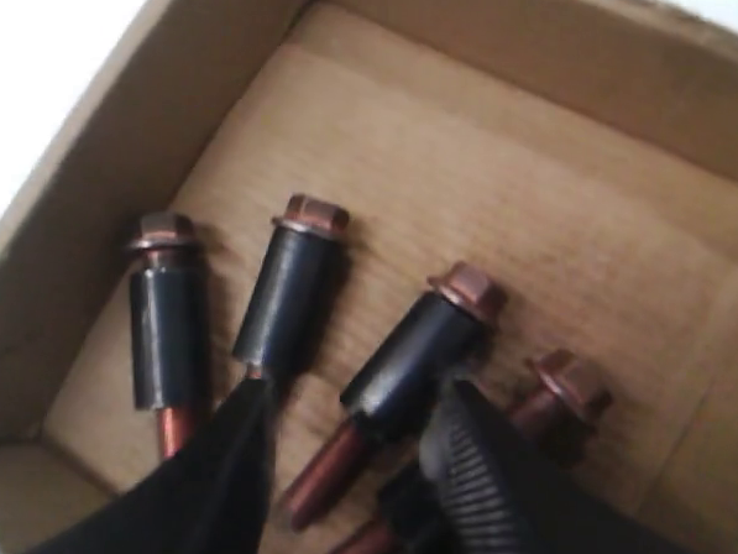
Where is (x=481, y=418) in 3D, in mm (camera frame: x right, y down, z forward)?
(18, 23, 100)

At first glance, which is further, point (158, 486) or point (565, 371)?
point (565, 371)

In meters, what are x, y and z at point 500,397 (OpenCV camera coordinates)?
(0.032, 0.030, 0.152)

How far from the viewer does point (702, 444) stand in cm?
14.4

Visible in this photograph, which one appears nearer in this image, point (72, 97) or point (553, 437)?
point (553, 437)

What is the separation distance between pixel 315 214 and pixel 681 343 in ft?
0.306

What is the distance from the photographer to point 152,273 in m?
0.153

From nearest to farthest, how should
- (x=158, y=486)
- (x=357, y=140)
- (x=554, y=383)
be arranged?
(x=158, y=486) → (x=554, y=383) → (x=357, y=140)

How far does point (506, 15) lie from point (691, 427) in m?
0.104

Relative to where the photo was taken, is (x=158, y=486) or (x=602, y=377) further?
(x=602, y=377)

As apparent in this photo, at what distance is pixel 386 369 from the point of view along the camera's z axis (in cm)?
14.1

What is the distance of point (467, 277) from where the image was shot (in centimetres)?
14.4

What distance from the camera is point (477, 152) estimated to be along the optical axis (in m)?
0.161

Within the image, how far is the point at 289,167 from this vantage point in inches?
6.64

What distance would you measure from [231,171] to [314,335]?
0.054 meters

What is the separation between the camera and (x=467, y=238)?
15.9 cm

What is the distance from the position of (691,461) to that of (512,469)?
8.2cm

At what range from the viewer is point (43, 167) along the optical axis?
5.34 inches

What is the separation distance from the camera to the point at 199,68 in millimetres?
155

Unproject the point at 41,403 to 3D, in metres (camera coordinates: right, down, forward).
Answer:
(-0.089, 0.034, 0.166)

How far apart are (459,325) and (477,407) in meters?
0.037

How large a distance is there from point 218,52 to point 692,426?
0.149 metres

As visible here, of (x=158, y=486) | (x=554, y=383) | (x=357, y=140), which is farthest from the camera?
(x=357, y=140)
